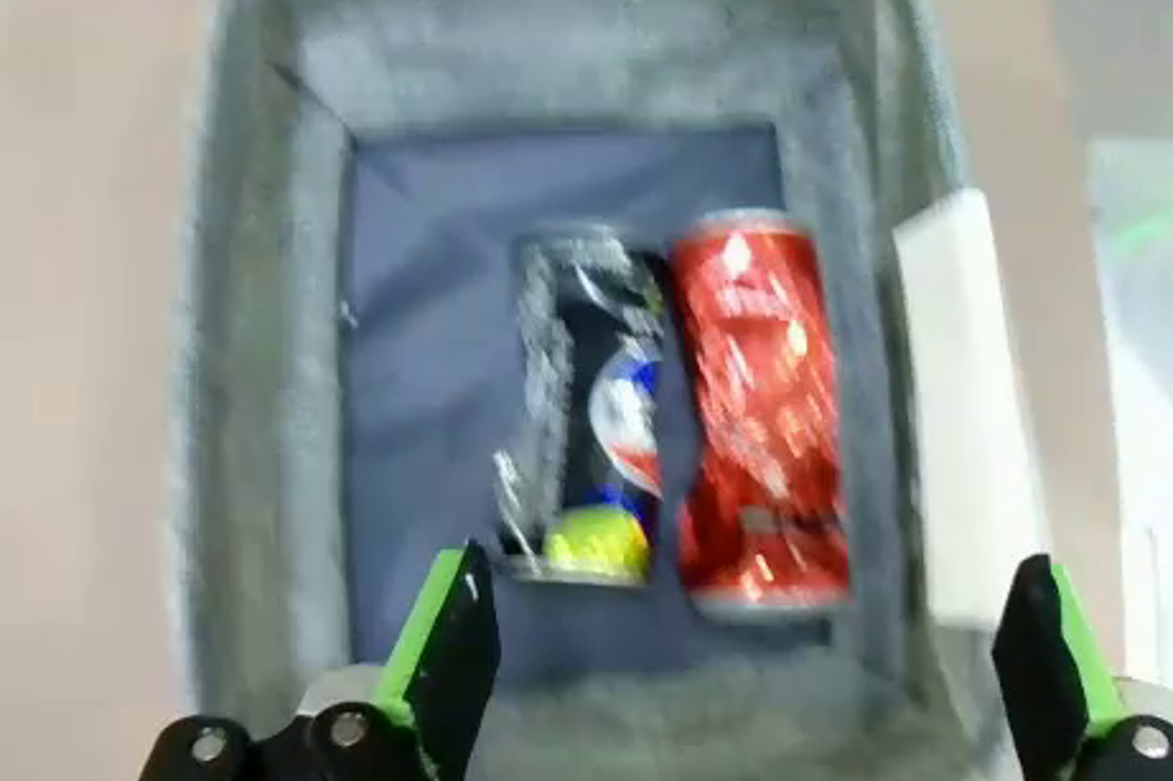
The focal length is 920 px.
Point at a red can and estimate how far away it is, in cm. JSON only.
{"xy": [762, 520], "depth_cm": 27.5}
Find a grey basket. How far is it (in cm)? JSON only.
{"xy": [375, 16], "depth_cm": 30.0}
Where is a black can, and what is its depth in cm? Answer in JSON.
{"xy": [578, 479], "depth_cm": 27.5}
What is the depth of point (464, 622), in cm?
13.0
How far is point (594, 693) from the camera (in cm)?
29.3
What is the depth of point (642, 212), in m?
0.343
